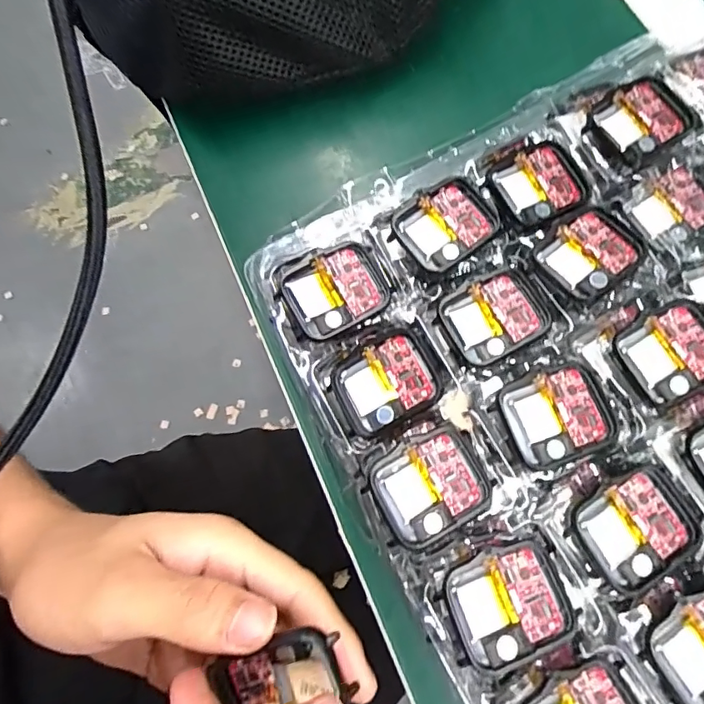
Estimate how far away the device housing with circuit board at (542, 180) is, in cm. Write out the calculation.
Endpoints: (515, 150), (555, 219)
Actual span: about 3.8 cm
Span in the image = sqrt((555 - 515)^2 + (219 - 150)^2) = 80 px
Focal length: about 510 px
Distance from the camera = focal length * actual span / span in the image = 510 * 3.8 / 80 = 24.2 cm
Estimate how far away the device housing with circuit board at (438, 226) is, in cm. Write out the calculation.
Endpoints: (408, 253), (480, 199)
Actual span: about 4.2 cm
Span in the image = sqrt((480 - 408)^2 + (253 - 199)^2) = 90 px
Distance from the camera = focal length * actual span / span in the image = 510 * 4.2 / 90 = 23.8 cm
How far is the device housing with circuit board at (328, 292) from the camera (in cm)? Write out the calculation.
Endpoints: (290, 313), (379, 268)
Actual span: about 4.5 cm
Span in the image = sqrt((379 - 290)^2 + (313 - 268)^2) = 100 px
Distance from the camera = focal length * actual span / span in the image = 510 * 4.5 / 100 = 22.9 cm
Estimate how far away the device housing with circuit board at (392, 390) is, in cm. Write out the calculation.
Endpoints: (342, 405), (427, 361)
Actual span: about 4.1 cm
Span in the image = sqrt((427 - 342)^2 + (405 - 361)^2) = 96 px
Distance from the camera = focal length * actual span / span in the image = 510 * 4.1 / 96 = 21.8 cm
